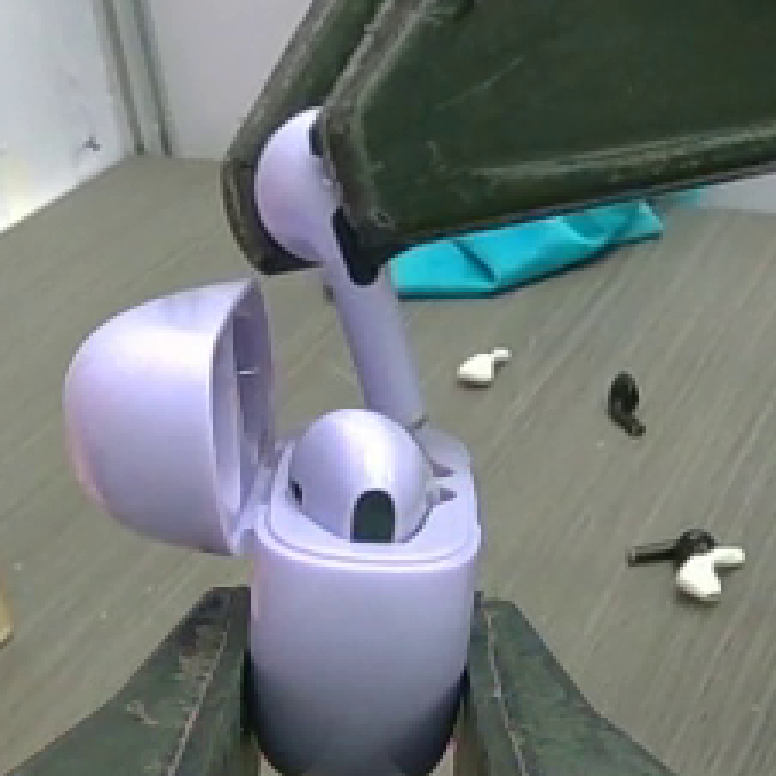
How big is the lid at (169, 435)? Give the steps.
Actual size ~ 2.3 cm
Opposite edges: (169, 297), (169, 540)
Apparent size = 540 - 297 = 243 px
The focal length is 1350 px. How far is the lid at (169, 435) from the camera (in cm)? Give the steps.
Distance from the camera = focal length * actual size / apparent size = 1350 * 2.3 / 243 = 12.8 cm
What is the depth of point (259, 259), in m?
0.137
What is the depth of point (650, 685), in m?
0.460
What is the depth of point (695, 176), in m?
0.140
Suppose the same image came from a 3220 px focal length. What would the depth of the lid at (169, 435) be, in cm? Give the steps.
Distance from the camera = focal length * actual size / apparent size = 3220 * 2.3 / 243 = 30.5 cm
